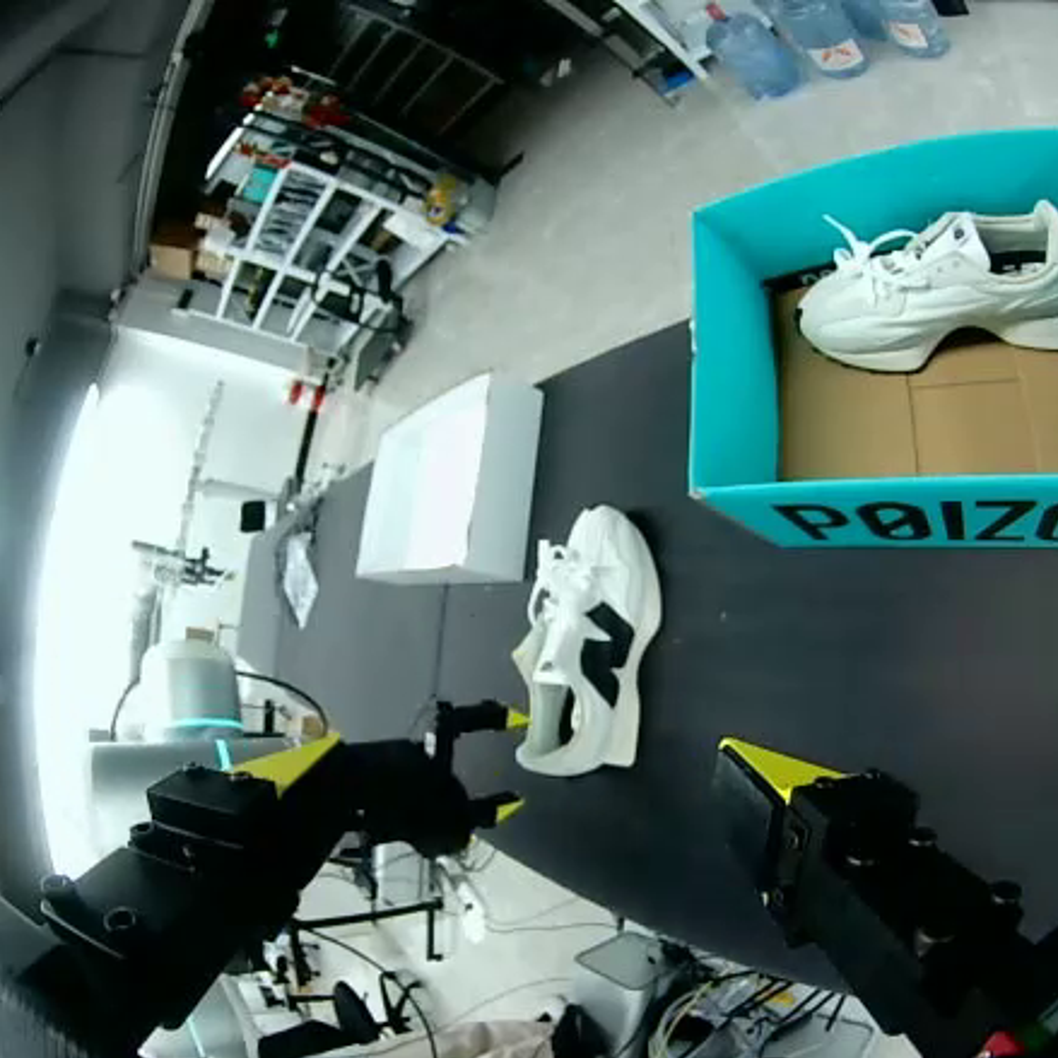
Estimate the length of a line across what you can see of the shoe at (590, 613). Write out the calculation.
Actual size ≈ 28.2 cm
Edges: (562, 774), (610, 508)
Size in the image = √((610 - 562)² + (774 - 508)²) = 270 px
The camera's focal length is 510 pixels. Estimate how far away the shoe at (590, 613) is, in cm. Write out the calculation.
Distance from the camera = focal length · actual size / size in the image = 510 · 28.2 / 270 = 53.3 cm
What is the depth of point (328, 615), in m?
1.31
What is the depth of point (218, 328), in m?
3.91
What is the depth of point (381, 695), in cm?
99.5
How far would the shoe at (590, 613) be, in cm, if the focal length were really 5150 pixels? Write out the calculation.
Distance from the camera = focal length · actual size / size in the image = 5150 · 28.2 / 270 = 537.9 cm
